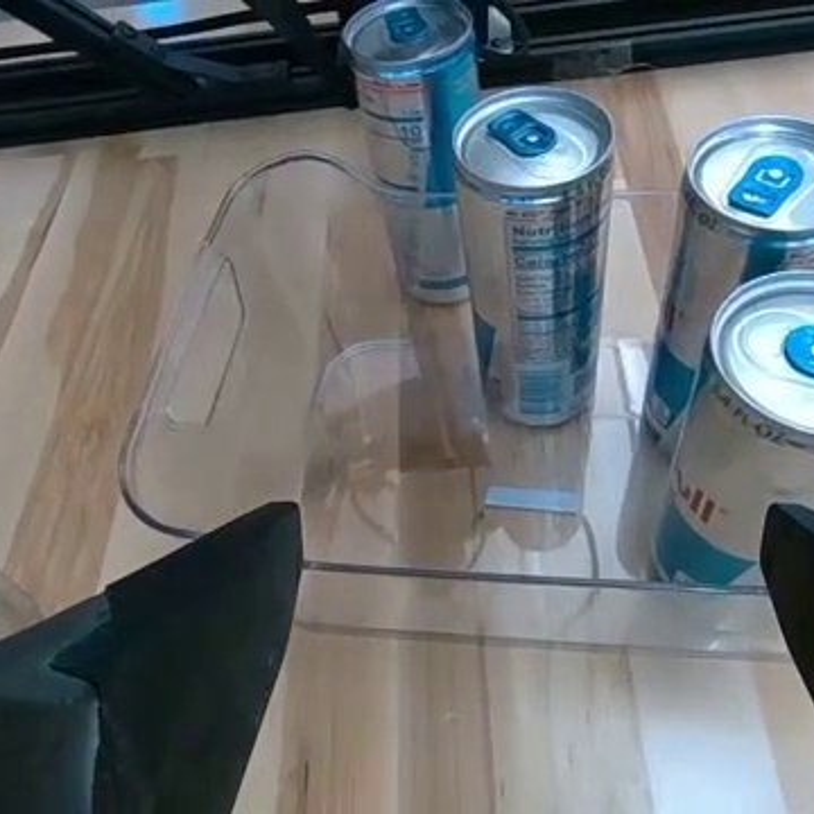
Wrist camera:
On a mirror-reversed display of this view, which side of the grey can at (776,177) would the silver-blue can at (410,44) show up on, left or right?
right

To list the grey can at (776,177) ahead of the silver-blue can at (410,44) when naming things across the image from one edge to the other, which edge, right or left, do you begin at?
right

